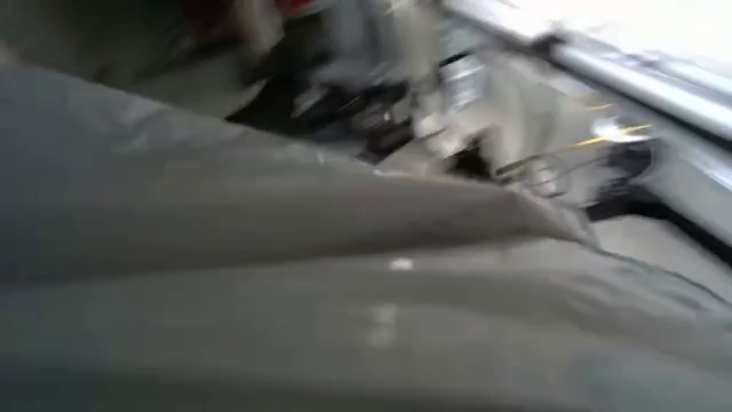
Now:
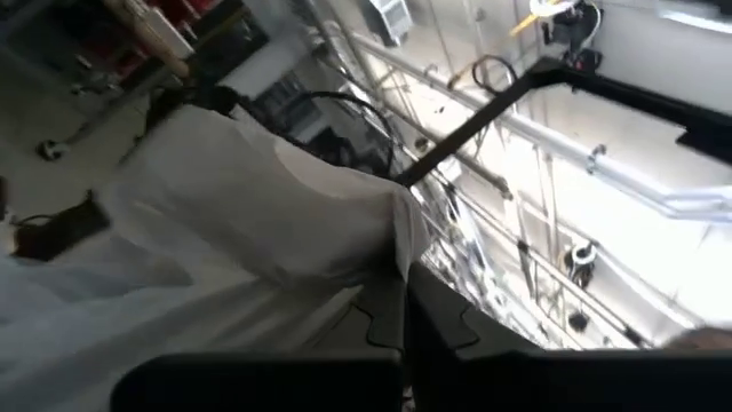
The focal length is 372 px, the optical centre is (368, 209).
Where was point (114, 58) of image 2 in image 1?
[201, 23]
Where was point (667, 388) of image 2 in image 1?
on the gripper
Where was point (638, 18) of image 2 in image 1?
[701, 175]
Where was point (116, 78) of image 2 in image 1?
[190, 37]
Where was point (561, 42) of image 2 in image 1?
[618, 168]
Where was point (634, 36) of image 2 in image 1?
[691, 188]
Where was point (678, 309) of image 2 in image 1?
out of view
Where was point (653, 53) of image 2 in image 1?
[705, 212]
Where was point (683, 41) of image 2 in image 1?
out of view
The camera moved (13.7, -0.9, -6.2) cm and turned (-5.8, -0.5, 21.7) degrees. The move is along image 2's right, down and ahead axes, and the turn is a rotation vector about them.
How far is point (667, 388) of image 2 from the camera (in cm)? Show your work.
In image 1: it moves with the camera, so can't triangulate
Depth ≈ 3.6 cm
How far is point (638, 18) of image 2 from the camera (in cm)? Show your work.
In image 1: (701, 175)
Lens distortion: small
Corrected for the turn = (701, 175) rotated by (5.8, 0.5, -21.7) degrees = (673, 10)
Shift in x = 673 - 638 = 35 px
Pixels from centre = 673 - 368 = 305 px
Depth = (focal length · move right - pixels from centre · move ahead) / shift = (372 · 13.7 - 305 · (-6.2)) / 35 = (5096.4 - (-1891)) / 35 = 6987.4 / 35 = 199.6 cm
